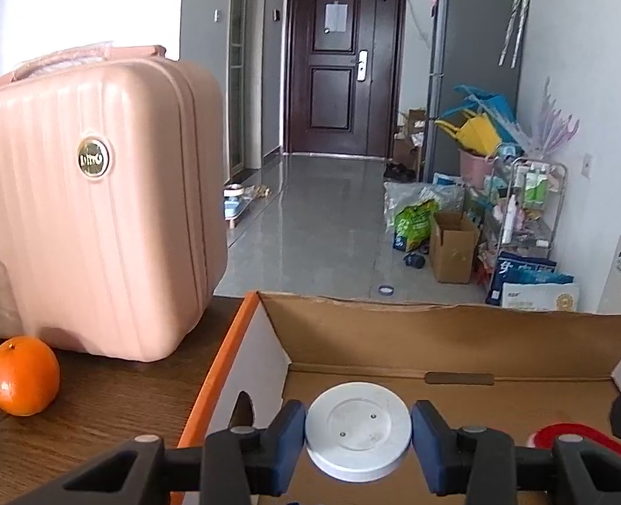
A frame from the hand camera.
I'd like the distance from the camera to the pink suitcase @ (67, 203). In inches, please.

10.8 inches

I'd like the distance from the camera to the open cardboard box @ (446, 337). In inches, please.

12.3 inches

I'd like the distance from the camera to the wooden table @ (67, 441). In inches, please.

10.3 inches

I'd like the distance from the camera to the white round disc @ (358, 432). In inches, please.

5.4 inches

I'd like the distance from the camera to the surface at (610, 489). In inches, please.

2.6 inches

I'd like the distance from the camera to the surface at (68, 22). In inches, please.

88.3 inches

